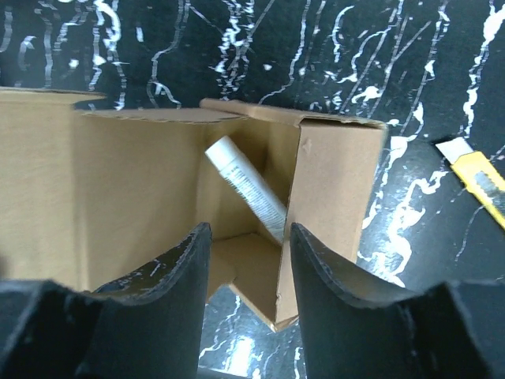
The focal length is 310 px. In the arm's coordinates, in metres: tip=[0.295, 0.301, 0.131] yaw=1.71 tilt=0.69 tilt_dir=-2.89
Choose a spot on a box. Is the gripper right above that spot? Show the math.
Box: pixel (104, 189)
Where the gripper would land: (266, 191)
Error right in the image ~ -0.064 m
Error up in the image ~ 0.023 m
Image right, in the arm's axes = (cos(yaw), sin(yaw)) = (cos(1.71), sin(1.71)) = (-0.139, 0.990)
Image up, in the arm's axes = (-sin(yaw), cos(yaw)) = (-0.990, -0.139)
Move = error right * image right + error up * image up = -0.064 * (-0.139, 0.990) + 0.023 * (-0.990, -0.139) = (-0.014, -0.067) m
New position = tip + move = (0.295, 0.301) + (-0.014, -0.067) = (0.281, 0.234) m
Length of the move = sqrt((-0.014)**2 + (-0.067)**2) = 0.068 m
Lined up (within 0.02 m)? 0.068 >= 0.02, so no
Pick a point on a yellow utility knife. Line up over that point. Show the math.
Yellow utility knife: pixel (481, 178)
Where the gripper would land: (266, 191)
Error right in the image ~ 0.170 m
Error up in the image ~ 0.011 m
Image right, in the arm's axes = (cos(yaw), sin(yaw)) = (cos(1.71), sin(1.71)) = (-0.139, 0.990)
Image up, in the arm's axes = (-sin(yaw), cos(yaw)) = (-0.990, -0.139)
Move = error right * image right + error up * image up = 0.170 * (-0.139, 0.990) + 0.011 * (-0.990, -0.139) = (-0.035, 0.167) m
New position = tip + move = (0.295, 0.301) + (-0.035, 0.167) = (0.260, 0.468) m
Length of the move = sqrt((-0.035)**2 + 0.167**2) = 0.171 m
Lined up before moving (within 0.02 m)? 0.171 >= 0.02, so no
